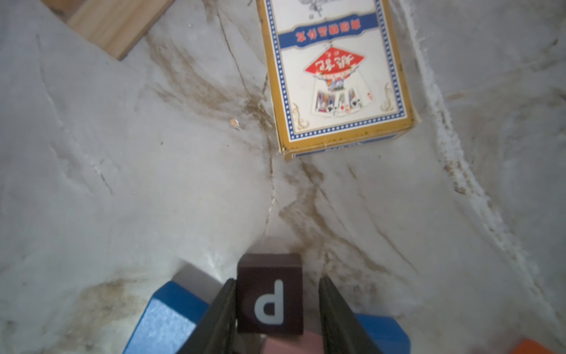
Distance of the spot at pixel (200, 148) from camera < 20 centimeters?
Yes.
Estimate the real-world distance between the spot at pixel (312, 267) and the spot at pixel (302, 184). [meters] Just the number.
0.040
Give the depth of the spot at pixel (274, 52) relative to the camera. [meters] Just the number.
0.090
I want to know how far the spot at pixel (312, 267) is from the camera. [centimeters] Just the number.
10.2
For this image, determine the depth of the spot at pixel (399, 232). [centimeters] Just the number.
10.1
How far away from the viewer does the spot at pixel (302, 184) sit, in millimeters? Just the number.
105
